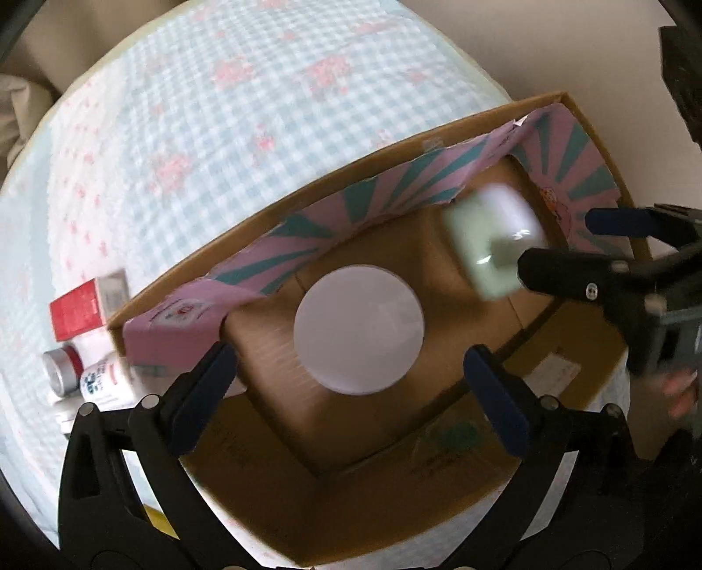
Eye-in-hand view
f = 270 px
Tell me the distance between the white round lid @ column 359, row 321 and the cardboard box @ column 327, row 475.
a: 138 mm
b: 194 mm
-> a
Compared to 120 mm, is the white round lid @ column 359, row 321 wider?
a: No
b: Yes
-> a
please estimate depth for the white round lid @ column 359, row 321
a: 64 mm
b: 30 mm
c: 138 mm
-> c
